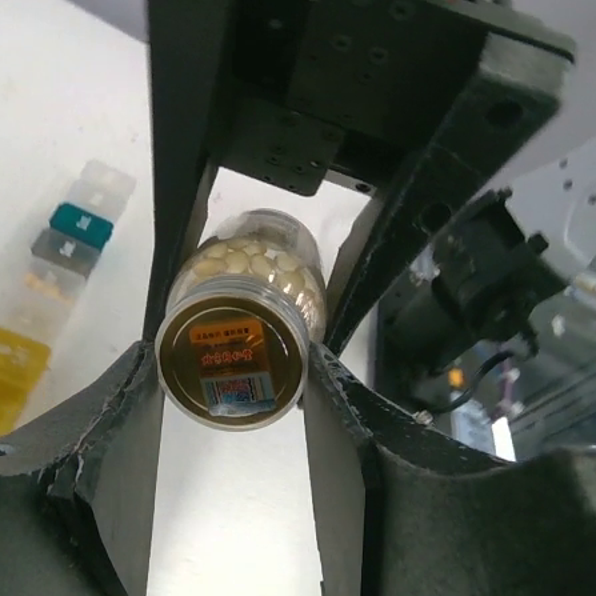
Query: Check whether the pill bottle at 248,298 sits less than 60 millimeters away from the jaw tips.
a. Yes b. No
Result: a
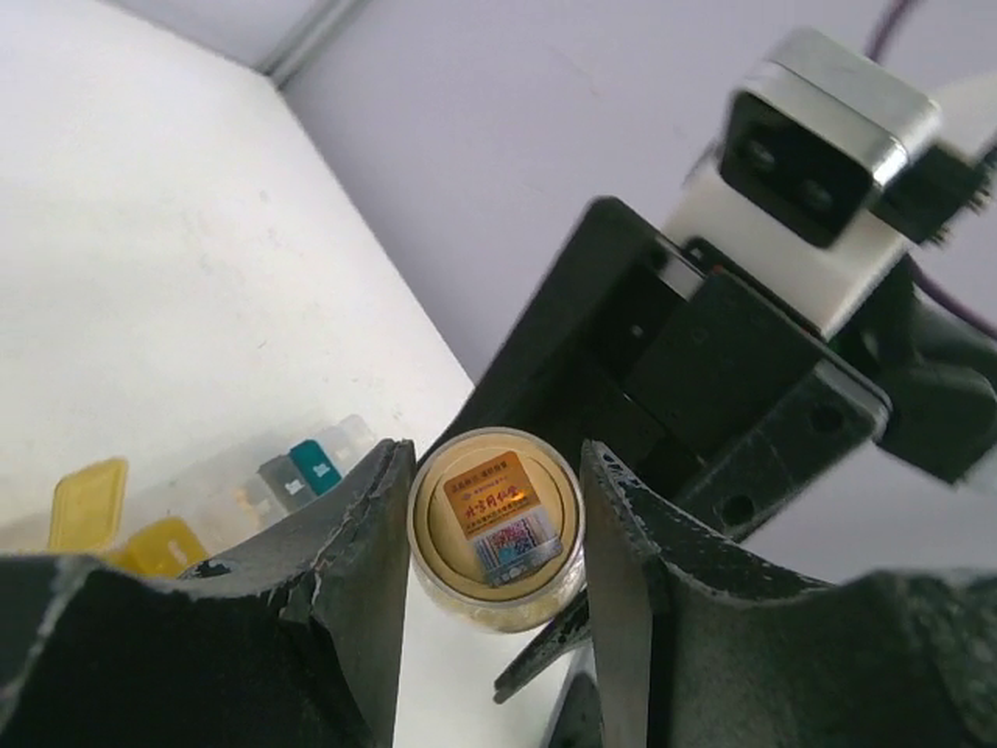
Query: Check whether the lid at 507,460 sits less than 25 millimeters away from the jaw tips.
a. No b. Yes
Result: b
